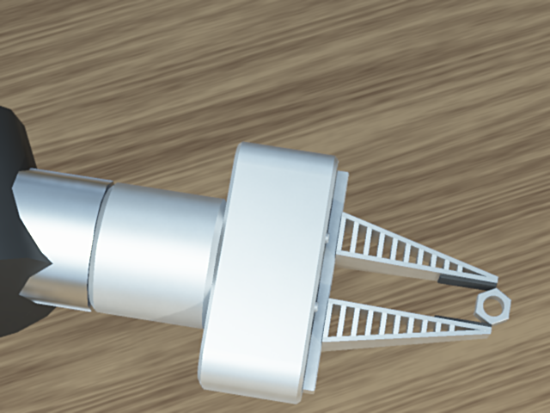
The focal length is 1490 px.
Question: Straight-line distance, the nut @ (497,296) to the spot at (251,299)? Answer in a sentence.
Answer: I'd say 121 millimetres.

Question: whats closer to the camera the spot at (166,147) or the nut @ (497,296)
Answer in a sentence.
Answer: The nut @ (497,296) is closest.

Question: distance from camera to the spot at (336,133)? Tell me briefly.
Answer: Somewhere near 1138 millimetres.

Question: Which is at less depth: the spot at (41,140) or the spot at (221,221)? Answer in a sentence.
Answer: It looks like the spot at (221,221) is nearer.

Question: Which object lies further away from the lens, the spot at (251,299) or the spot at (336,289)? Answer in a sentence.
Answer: The spot at (336,289) is further.

